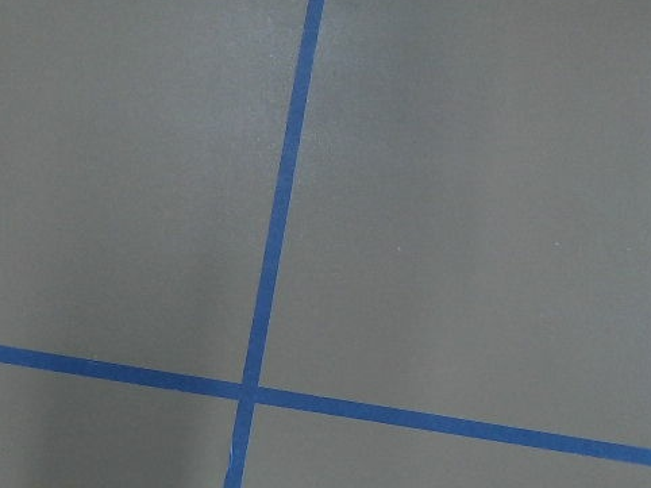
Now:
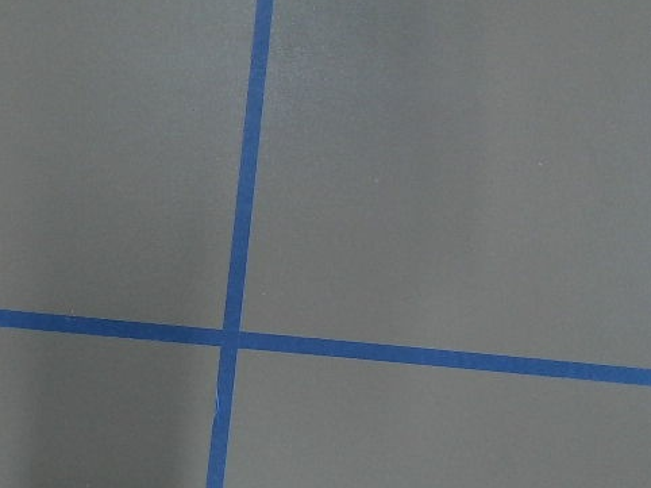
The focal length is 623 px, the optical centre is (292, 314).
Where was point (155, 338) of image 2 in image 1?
[175, 388]
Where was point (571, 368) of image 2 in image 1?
[579, 444]
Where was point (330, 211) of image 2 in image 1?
[353, 275]
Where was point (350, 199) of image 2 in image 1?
[373, 265]
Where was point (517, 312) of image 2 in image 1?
[529, 386]
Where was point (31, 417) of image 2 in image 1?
[46, 458]
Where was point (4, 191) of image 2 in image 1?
[39, 234]
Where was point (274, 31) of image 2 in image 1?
[310, 101]
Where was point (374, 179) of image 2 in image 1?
[397, 247]
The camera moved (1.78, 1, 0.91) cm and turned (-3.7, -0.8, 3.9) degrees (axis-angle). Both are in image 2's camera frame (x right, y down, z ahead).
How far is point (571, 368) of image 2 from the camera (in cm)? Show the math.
Match in image 1: (579, 444)
Lens distortion: small
Without the rotation = (579, 444) rotated by (3.7, 0.8, -3.9) degrees = (593, 383)
Parallax in x = 593 - 571 = 22 px
Pixels from centre = 593 - 292 = 301 px
Depth = (focal length · move right - pixels from centre · move ahead) / parallax = (623 · 1.78 - 301 · 0.91) / 22 = (1108.94 - 273.91) / 22 = 835.03 / 22 = 38.0 cm
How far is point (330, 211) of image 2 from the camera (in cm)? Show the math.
Match in image 1: (353, 275)
Lens distortion: small
Without the rotation = (353, 275) rotated by (3.7, 0.8, -3.9) degrees = (358, 230)
Parallax in x = 358 - 330 = 28 px
Pixels from centre = 358 - 292 = 66 px
Depth = (focal length · move right - pixels from centre · move ahead) / parallax = (623 · 1.78 - 66 · 0.91) / 28 = (1108.94 - 60.06) / 28 = 1048.88 / 28 = 37.5 cm
